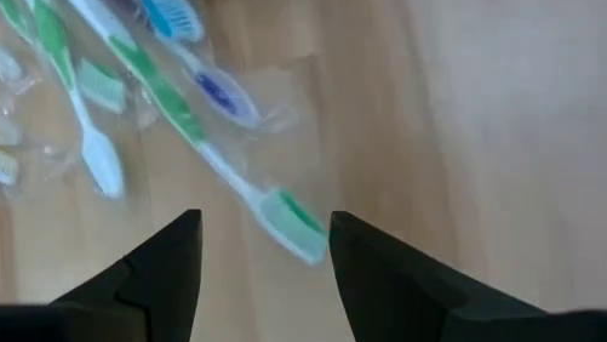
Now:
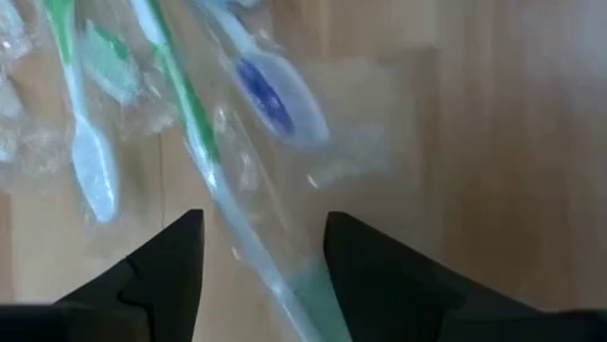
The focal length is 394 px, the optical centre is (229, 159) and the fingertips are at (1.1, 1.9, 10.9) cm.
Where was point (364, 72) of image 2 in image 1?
[274, 74]
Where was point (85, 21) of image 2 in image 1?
[79, 58]
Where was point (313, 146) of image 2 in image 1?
[250, 123]
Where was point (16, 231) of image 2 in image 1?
[18, 237]
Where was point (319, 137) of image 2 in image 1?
[253, 114]
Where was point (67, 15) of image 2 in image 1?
[65, 55]
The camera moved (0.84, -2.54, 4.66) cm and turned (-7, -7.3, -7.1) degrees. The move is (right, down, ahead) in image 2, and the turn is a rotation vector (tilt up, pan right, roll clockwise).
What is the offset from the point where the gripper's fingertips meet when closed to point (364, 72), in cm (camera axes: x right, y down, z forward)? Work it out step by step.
Same point in image 1: (274, 74)
Lens distortion: small
With the camera's turn undone = (274, 74) rotated by (7, 7.3, 7.1) degrees = (342, 29)
Parallax in y = 29 − 72 = -43 px
Pixels from centre = 29 − 159 = -130 px
Depth = (focal length × move down − pixels from centre × move ahead) ÷ parallax = (394 × (-2.54) − (-130) × 4.66) ÷ (-43) = (-1000.76 − (-605.8)) ÷ (-43) = -394.96 ÷ (-43) = 9.2 cm
Right of the camera = (x − centre x) × depth ÷ focal length = (364 − 229) × 9.2 ÷ 394 = 3.2 cm
Down from the camera = (y − centre y) × depth ÷ focal length = (72 − 159) × 9.2 ÷ 394 = -2.0 cm
Offset = (right, down, depth) − fingertips = (3.2, -2.0, 9.2) − (1.1, 1.9, 10.9) = (2.1, -3.9, -1.7) cm
Between the fingers? no
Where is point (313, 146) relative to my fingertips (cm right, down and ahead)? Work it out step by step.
Same point in image 1: (250, 123)
Lens distortion: small
With the camera's turn undone = (250, 123) rotated by (7, 7.3, 7.1) degrees = (309, 79)
Parallax in y = 79 − 146 = -67 px
Pixels from centre = 79 − 159 = -80 px
Depth = (focal length × move down − pixels from centre × move ahead) ÷ parallax = (394 × (-2.54) − (-80) × 4.66) ÷ (-67) = (-1000.76 − (-372.8)) ÷ (-67) = -627.96 ÷ (-67) = 9.4 cm
Right of the camera = (x − centre x) × depth ÷ focal length = (313 − 229) × 9.4 ÷ 394 = 2.0 cm
Down from the camera = (y − centre y) × depth ÷ focal length = (146 − 159) × 9.4 ÷ 394 = -0.3 cm
Offset = (right, down, depth) − fingertips = (2.0, -0.3, 9.4) − (1.1, 1.9, 10.9) = (0.9, -2.2, -1.5) cm
Between the fingers? no
